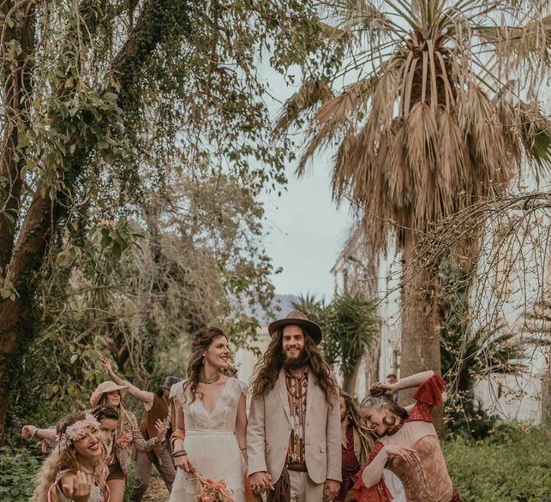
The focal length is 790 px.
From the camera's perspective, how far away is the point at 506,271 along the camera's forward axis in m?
4.79

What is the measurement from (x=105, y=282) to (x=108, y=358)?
649cm

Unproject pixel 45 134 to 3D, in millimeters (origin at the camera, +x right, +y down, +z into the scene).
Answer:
(-1862, -941, 6385)

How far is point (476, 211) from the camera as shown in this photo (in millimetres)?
5242

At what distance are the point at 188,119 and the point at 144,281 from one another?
7176 millimetres

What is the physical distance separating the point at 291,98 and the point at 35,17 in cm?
361

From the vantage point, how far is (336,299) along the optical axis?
68.8ft

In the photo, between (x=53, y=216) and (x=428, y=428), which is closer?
(x=428, y=428)

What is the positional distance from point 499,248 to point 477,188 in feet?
18.7

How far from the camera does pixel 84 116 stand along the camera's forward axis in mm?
7217

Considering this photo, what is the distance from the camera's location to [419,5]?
11.1 m

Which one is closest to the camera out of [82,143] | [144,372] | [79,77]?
[79,77]

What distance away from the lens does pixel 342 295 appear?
70.3ft

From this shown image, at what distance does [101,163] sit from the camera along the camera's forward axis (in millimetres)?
10212

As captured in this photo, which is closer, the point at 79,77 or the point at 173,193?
the point at 79,77

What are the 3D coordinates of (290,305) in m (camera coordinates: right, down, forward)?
(0.39, 1.46, 21.19)

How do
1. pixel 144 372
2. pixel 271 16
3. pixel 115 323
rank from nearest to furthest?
pixel 271 16
pixel 115 323
pixel 144 372

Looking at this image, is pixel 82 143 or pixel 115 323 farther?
pixel 115 323

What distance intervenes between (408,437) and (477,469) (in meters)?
4.90

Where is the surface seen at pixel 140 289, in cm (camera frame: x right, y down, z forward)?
(-291, 82, 1694)

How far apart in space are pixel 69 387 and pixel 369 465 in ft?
14.3

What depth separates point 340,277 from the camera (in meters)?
35.9

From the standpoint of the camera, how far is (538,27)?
635 centimetres
